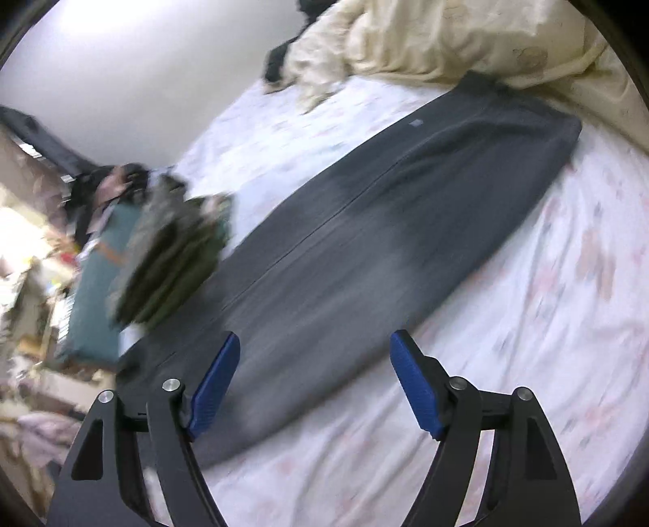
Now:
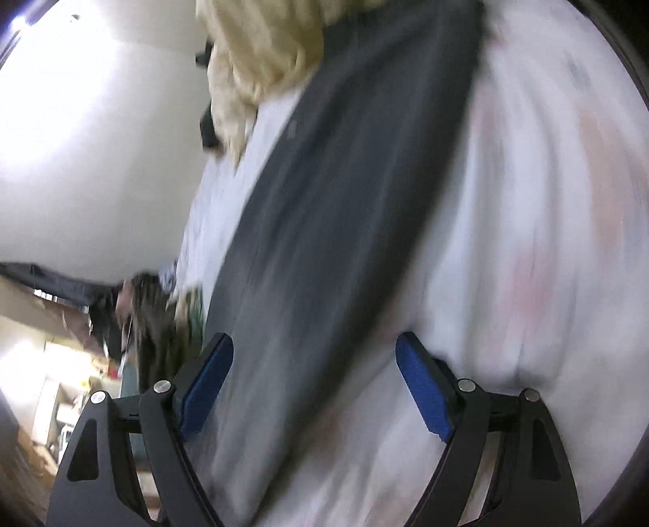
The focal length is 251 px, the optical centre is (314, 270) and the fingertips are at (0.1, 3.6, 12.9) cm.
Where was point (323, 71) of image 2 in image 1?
[454, 96]
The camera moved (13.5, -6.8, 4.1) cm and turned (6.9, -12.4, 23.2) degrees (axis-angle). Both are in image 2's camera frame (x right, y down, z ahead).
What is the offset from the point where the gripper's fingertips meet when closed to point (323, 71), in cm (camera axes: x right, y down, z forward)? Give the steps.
Match in image 1: (454, 96)
Lens distortion: too large to triangulate
Depth ≈ 20.9 cm
Right of the camera ≈ 0.9 cm
Down from the camera ≈ -21.6 cm
Offset = (right, down, depth) - fingertips = (0.9, -21.6, 20.9) - (0.1, 3.6, 12.9) = (0.8, -25.2, 8.0) cm
Between the fingers? no
